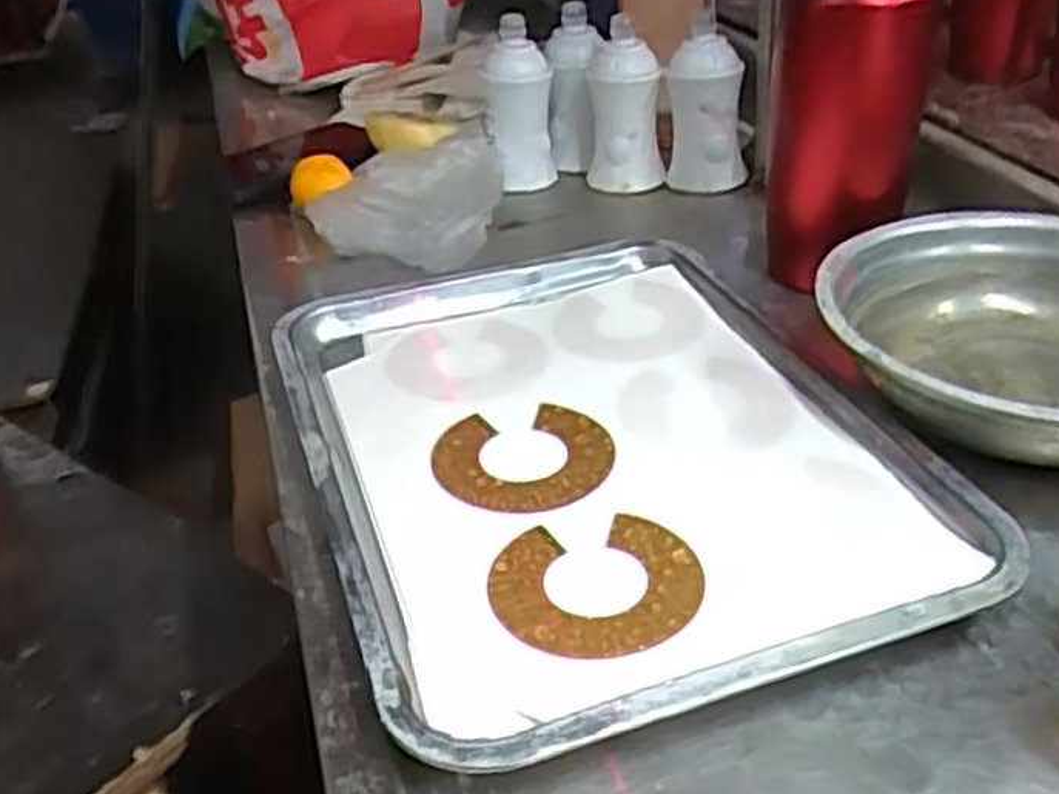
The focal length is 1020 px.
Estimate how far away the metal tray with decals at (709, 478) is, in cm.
48.2
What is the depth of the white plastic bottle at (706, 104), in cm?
73.8
